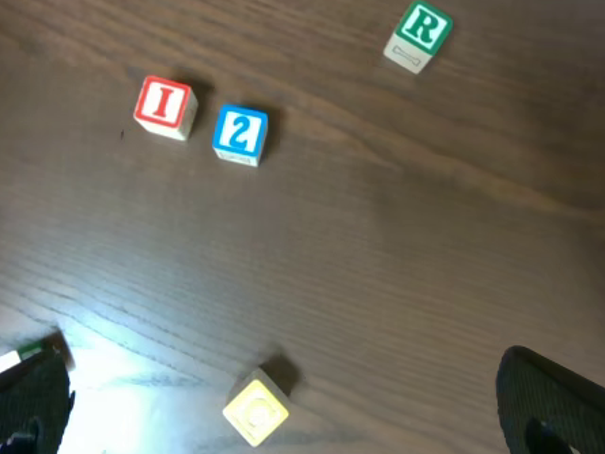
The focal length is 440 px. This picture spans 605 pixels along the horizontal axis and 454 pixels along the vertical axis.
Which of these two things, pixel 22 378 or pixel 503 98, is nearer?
pixel 22 378

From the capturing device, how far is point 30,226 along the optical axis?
29.3cm

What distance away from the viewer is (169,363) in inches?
11.57

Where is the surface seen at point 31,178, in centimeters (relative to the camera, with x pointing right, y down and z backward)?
(-18.9, -3.4, -29.5)

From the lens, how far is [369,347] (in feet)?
0.996

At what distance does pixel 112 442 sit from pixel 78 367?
0.180 ft

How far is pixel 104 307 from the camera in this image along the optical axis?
0.962 ft

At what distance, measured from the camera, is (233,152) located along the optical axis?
27.7cm

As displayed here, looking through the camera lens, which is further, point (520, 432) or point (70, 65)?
point (70, 65)

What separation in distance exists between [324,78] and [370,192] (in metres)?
0.088

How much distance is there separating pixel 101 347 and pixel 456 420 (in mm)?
245

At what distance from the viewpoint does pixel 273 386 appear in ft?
0.931

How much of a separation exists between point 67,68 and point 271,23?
5.87 inches

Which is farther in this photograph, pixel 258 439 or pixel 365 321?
pixel 365 321

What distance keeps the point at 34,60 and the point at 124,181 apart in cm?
11.0

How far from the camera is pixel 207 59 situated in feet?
1.013

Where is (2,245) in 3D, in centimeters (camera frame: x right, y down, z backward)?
(-20.8, 1.3, -29.1)

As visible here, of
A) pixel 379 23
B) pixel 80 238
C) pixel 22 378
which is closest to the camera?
pixel 22 378

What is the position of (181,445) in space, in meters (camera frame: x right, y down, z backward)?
(-0.081, 0.146, -0.291)

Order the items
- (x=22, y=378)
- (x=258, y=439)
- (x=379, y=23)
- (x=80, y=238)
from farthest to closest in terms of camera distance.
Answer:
(x=379, y=23) > (x=80, y=238) > (x=258, y=439) > (x=22, y=378)

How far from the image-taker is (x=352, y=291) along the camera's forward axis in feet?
1.002

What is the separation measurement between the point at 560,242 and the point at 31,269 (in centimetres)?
36.7

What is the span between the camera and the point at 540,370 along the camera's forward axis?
8.4 cm
